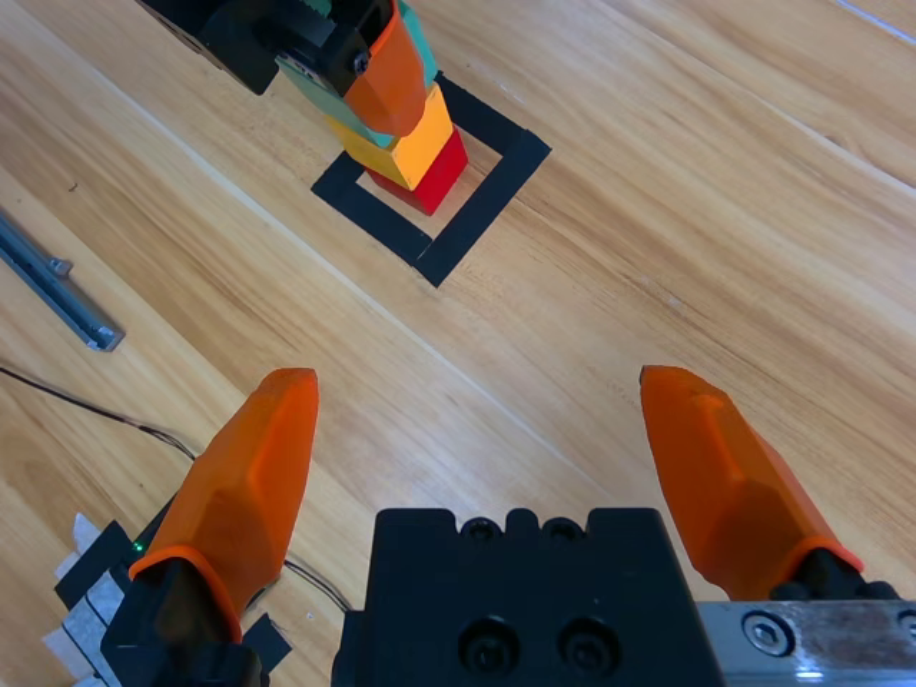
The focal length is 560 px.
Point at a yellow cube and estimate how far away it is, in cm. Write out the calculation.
Location: (411, 153)
Opposite edges: (355, 159), (453, 126)
Apparent size = sqrt((453 - 355)^2 + (159 - 126)^2) = 103 px
Real size ≈ 5.1 cm
Depth = focal length * real size / apparent size = 560 * 5.1 / 103 = 27.7 cm
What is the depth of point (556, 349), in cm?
30.2
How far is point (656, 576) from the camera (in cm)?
7.3
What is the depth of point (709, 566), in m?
0.11
